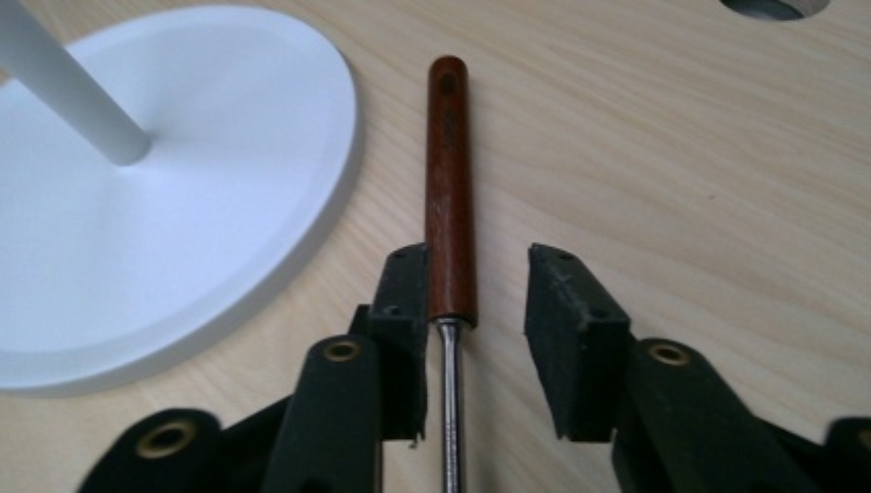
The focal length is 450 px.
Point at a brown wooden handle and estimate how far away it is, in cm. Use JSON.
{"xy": [452, 294], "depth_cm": 13.2}
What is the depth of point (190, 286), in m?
0.16
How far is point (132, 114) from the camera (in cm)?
21.4
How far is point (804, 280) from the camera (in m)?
0.14
